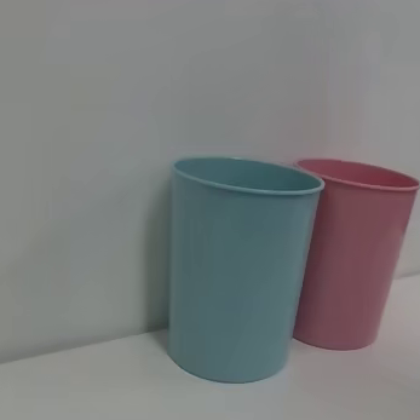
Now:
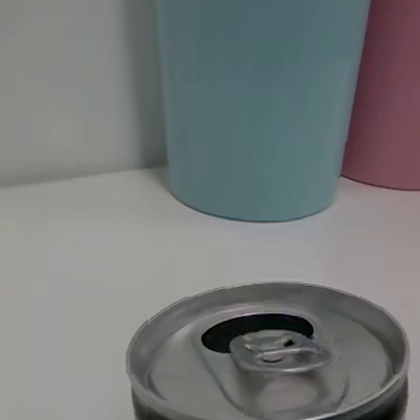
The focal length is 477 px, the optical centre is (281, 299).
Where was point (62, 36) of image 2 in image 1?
[102, 254]
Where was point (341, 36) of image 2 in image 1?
[291, 274]
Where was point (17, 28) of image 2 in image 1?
[74, 252]
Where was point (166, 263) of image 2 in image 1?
out of view
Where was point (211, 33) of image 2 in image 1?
[210, 275]
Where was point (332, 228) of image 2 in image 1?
[284, 386]
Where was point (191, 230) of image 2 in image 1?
[189, 391]
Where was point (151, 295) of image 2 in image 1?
out of view
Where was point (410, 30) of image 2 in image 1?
[336, 255]
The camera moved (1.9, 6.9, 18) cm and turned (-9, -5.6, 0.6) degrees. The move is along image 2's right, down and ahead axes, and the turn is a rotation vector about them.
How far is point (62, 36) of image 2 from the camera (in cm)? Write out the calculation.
Same point in image 1: (102, 254)
Lens distortion: small
Without the rotation = (102, 254) rotated by (9, 5.6, -0.6) degrees = (149, 181)
Disparity in y = 181 - 36 = 145 px
Pixels from centre = 181 - 299 = -118 px
Depth = (focal length * move down - pixels from centre * move ahead) / disparity = (477 * 6.9 - (-118) * 18) / 145 = (3291.3 - (-2124)) / 145 = 5415.3 / 145 = 37.3 cm
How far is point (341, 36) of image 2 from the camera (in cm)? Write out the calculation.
Same point in image 1: (291, 274)
Lens distortion: small
Without the rotation = (291, 274) rotated by (9, 5.6, -0.6) degrees = (338, 197)
Disparity in y = 197 - 36 = 161 px
Pixels from centre = 197 - 299 = -102 px
Depth = (focal length * move down - pixels from centre * move ahead) / disparity = (477 * 6.9 - (-102) * 18) / 161 = (3291.3 - (-1836)) / 161 = 5127.3 / 161 = 31.8 cm
